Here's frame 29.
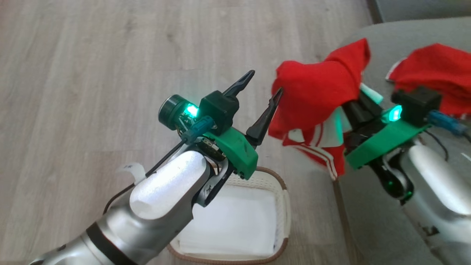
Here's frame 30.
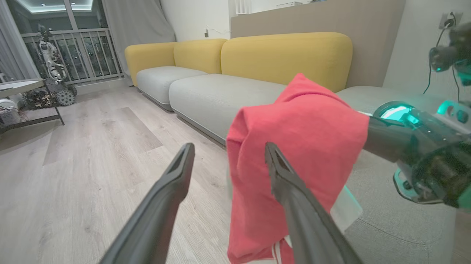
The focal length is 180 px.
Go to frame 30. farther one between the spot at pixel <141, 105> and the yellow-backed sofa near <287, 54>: The spot at pixel <141, 105>
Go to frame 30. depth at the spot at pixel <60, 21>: 8.6 feet
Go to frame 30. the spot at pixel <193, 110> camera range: 4.4 feet
